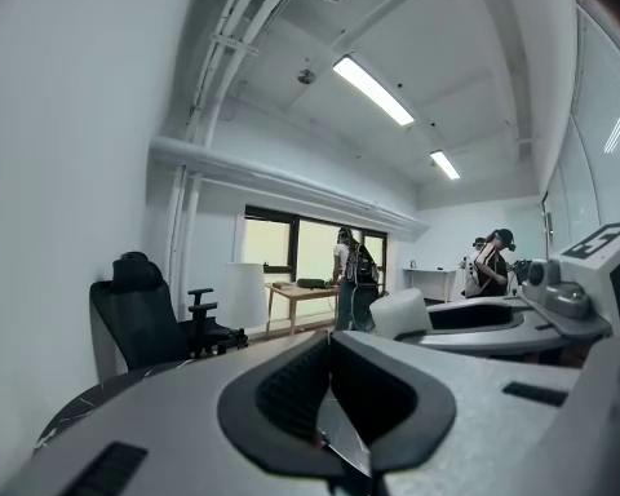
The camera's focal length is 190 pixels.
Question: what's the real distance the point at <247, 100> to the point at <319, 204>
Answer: 196 cm

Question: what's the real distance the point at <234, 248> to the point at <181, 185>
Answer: 101 cm

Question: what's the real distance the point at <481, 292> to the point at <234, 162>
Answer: 295 cm

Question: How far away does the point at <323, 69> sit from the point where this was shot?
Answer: About 181 cm from the camera.

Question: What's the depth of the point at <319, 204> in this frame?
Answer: 320 cm from the camera.

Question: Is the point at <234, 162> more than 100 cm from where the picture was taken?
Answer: yep

